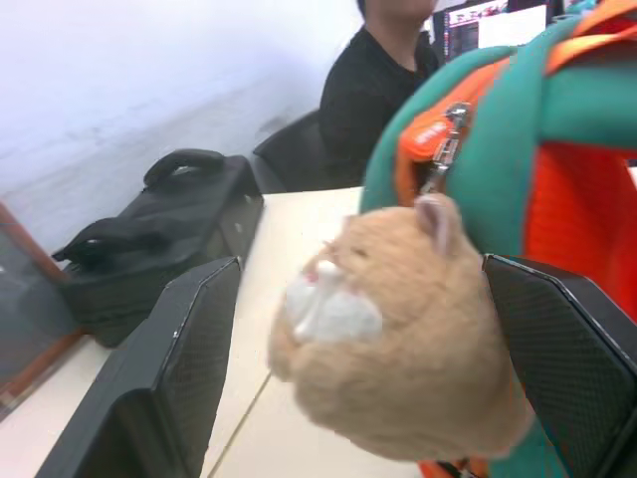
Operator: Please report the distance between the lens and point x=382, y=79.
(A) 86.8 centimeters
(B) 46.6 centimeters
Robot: (A)
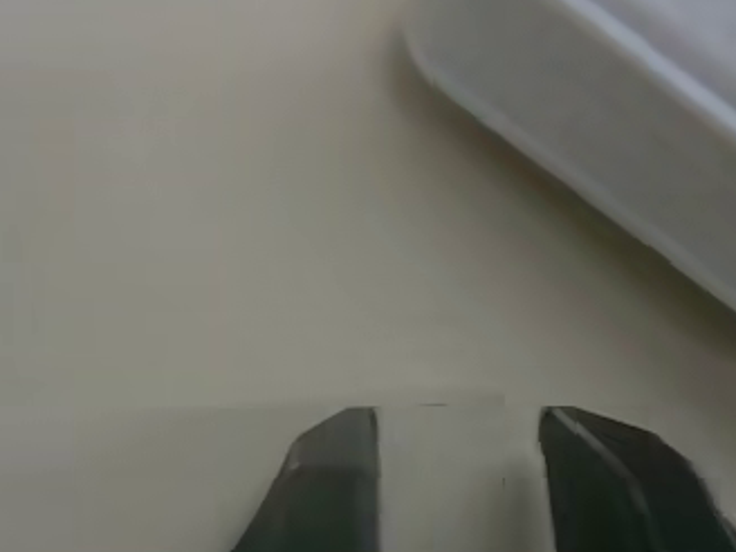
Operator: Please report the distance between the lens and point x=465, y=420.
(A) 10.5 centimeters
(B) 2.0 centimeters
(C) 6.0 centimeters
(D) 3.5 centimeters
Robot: (A)
